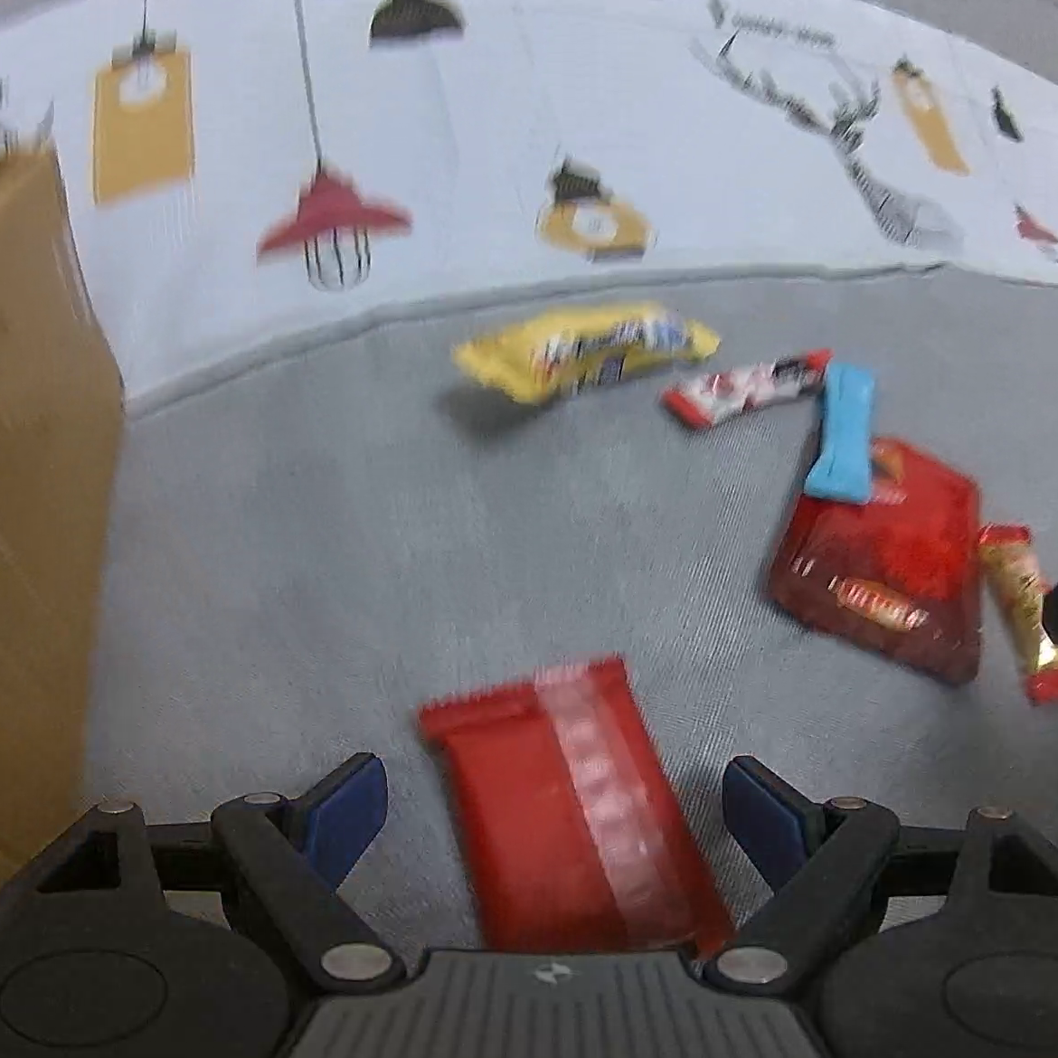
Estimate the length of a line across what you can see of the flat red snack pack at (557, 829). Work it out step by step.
Physical span ≈ 5.2 cm
Edge pixels: (463, 858), (673, 794)
Span in pixels = √((673 − 463)² + (858 − 794)²) = 220 px
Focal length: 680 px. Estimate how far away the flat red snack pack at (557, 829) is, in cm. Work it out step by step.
Distance = focal length × physical span ÷ span in pixels = 680 × 5.2 ÷ 220 = 16.1 cm
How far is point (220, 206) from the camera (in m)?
0.26
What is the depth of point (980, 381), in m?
0.30
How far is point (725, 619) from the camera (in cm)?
19.4
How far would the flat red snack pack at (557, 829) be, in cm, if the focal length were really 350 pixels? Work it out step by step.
Distance = focal length × physical span ÷ span in pixels = 350 × 5.2 ÷ 220 = 8.3 cm
